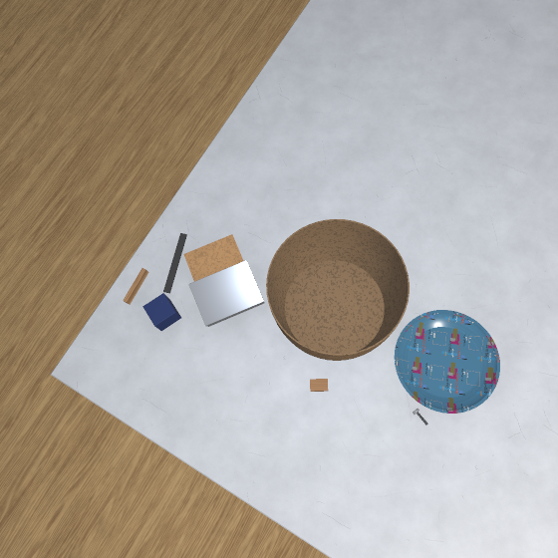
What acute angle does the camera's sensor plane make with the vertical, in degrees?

72

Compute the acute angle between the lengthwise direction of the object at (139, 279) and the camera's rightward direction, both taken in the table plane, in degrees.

64

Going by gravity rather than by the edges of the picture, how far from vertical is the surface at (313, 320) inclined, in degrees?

90

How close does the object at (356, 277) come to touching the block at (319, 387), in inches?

1.3

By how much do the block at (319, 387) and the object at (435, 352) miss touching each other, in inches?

4.6

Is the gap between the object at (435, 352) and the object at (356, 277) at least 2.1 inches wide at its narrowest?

no

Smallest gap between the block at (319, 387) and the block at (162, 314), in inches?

10.2

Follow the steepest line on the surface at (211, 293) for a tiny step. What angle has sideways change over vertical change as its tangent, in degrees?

78

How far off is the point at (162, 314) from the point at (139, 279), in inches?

3.8

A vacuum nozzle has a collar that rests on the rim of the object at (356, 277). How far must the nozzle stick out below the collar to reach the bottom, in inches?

5.4

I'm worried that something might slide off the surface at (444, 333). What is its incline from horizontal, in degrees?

0

